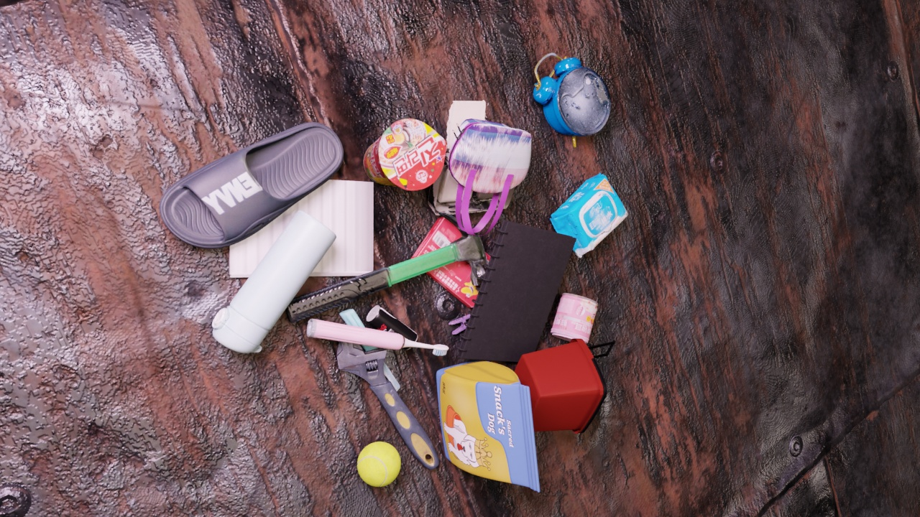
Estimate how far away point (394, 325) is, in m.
0.999
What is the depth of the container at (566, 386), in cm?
111.0
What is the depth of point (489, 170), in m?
0.954
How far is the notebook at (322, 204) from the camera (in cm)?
95.8
